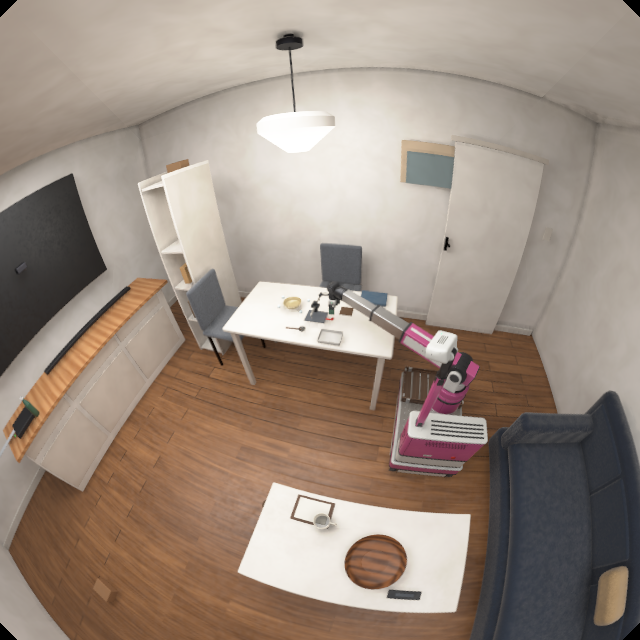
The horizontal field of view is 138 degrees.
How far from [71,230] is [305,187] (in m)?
2.546

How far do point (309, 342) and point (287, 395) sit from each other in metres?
0.810

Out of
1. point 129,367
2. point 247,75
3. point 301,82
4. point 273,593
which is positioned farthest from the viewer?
point 129,367

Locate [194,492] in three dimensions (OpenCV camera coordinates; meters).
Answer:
(-1.003, 1.379, 1.647)

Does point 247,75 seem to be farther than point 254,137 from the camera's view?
No

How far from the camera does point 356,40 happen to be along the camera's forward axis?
0.937 m

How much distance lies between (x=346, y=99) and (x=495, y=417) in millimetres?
3180

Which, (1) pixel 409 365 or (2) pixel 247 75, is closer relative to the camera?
(2) pixel 247 75

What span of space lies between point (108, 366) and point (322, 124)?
258.5cm

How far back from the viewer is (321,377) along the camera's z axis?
2.524 m

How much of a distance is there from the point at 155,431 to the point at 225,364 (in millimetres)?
1045

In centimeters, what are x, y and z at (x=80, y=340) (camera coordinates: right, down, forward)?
(-232.2, 19.9, 183.1)

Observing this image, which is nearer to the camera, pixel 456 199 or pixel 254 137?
pixel 456 199

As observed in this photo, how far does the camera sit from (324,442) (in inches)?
78.90

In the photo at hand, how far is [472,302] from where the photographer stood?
261.1cm

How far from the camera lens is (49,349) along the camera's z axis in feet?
5.815

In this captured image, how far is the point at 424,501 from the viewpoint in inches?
60.45

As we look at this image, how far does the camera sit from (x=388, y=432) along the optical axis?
2026mm

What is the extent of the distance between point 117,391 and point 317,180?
2.886 metres

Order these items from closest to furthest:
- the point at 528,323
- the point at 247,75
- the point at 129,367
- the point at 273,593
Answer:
the point at 273,593, the point at 247,75, the point at 129,367, the point at 528,323

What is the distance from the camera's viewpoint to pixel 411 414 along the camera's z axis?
1.408 m

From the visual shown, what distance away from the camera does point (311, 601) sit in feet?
3.372

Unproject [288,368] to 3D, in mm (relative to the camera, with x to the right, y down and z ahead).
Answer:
(-317, 488, 2632)
